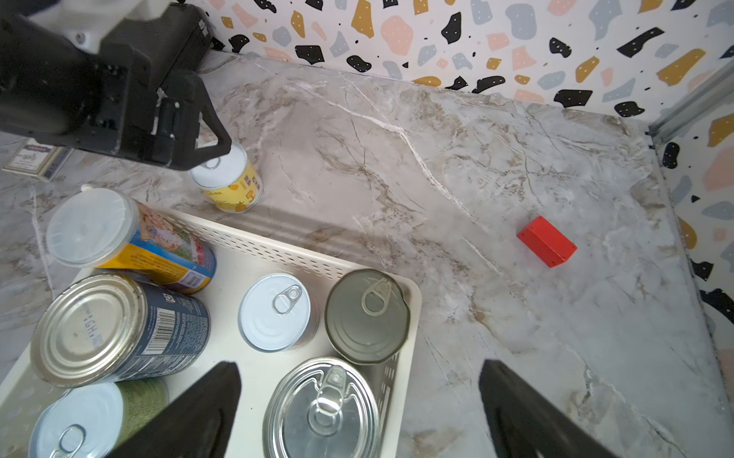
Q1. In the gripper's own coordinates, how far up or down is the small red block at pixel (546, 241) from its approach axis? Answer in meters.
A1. 0.077 m down

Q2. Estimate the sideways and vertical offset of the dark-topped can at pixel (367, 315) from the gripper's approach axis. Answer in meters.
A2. 0.004 m to the right, 0.074 m down

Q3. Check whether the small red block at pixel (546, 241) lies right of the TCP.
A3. yes

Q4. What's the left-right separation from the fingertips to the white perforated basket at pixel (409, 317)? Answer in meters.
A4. 0.040 m to the right

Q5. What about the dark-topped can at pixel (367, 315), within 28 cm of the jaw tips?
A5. yes

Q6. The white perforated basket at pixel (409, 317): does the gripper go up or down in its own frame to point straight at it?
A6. down

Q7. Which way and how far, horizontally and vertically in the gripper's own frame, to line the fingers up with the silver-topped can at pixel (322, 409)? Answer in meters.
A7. 0.031 m to the left, 0.114 m down

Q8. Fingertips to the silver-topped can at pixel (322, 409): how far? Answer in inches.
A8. 5.1 in

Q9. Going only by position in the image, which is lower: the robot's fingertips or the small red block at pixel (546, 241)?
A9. the robot's fingertips

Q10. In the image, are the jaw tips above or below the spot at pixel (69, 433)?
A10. above

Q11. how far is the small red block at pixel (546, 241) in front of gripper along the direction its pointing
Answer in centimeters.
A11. 23.1 cm

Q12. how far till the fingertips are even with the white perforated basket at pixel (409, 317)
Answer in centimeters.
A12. 10.4 cm

